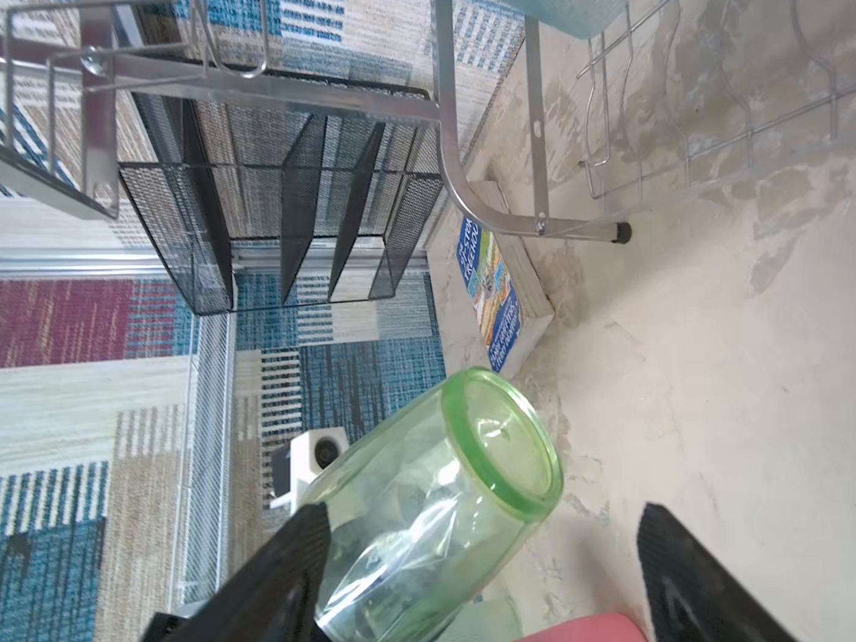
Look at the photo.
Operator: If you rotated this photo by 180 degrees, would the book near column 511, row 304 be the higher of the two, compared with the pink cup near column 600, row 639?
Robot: no
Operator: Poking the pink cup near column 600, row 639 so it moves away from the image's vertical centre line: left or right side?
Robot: left
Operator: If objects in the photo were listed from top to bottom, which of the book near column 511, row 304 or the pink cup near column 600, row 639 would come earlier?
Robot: the book
